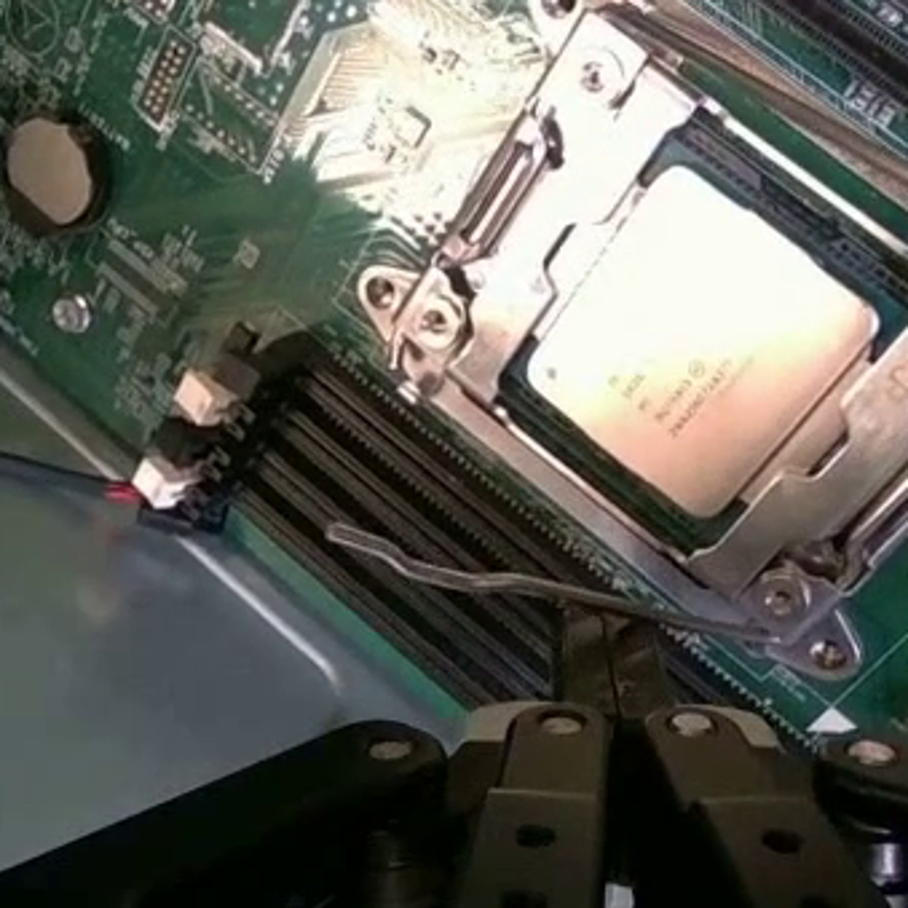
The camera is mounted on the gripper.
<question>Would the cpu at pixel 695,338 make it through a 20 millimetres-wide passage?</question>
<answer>No</answer>
